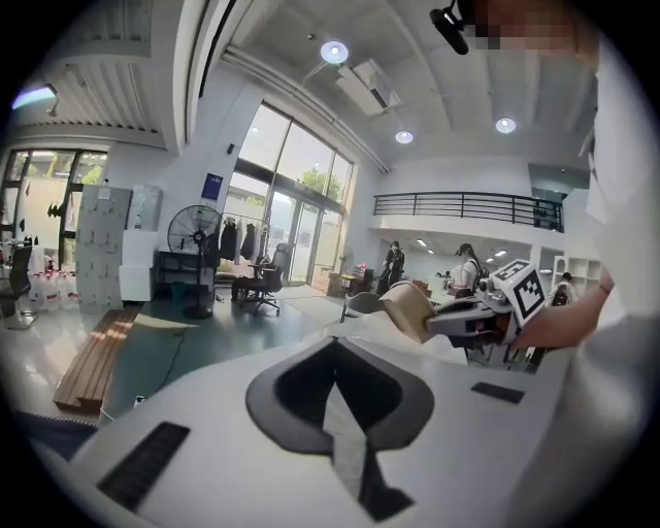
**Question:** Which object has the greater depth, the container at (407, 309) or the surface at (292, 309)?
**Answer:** The surface at (292, 309)

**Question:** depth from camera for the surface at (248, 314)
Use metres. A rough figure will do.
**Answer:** 2.12 m

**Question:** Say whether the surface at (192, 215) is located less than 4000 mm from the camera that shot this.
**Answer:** Yes

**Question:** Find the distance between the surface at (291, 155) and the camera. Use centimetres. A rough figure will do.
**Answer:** 343 cm

